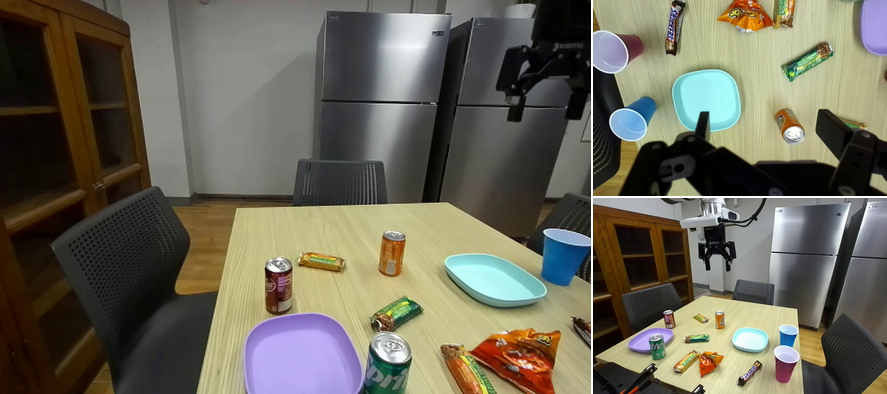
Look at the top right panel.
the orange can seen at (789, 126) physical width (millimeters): 55
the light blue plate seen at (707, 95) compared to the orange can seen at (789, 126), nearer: orange can
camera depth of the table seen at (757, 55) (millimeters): 536
